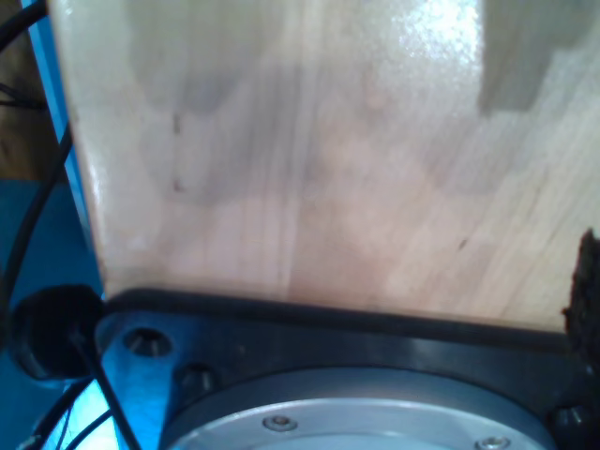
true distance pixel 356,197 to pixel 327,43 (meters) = 0.032
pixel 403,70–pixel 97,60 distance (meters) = 0.050
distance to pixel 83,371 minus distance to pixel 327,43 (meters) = 0.055
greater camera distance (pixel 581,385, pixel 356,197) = pixel 581,385
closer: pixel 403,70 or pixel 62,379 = pixel 403,70
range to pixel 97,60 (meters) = 0.094
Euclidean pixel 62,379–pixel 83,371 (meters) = 0.005
